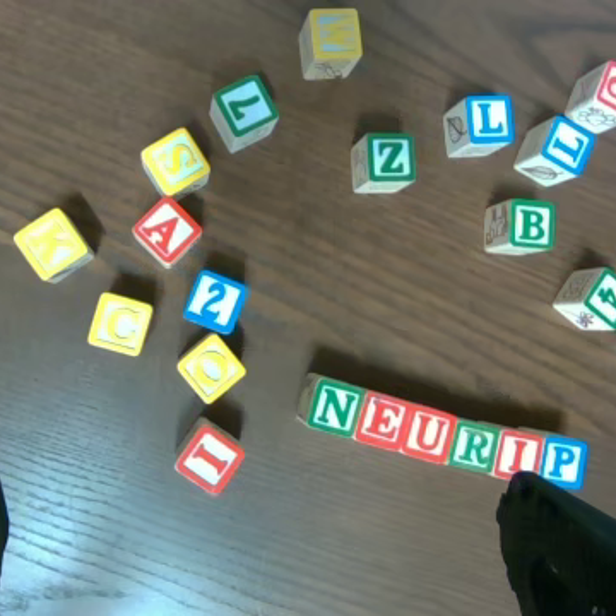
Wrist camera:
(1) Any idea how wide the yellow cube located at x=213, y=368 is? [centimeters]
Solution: Something like 3.0 cm.
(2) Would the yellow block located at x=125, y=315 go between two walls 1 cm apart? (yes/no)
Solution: No
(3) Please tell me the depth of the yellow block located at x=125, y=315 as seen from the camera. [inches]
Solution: 12.2 in or so.
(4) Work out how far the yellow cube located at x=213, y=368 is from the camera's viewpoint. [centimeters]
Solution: The yellow cube located at x=213, y=368 sits about 31.8 cm away.
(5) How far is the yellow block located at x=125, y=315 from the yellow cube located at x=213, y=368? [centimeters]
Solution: Best guess: 5.7 cm.
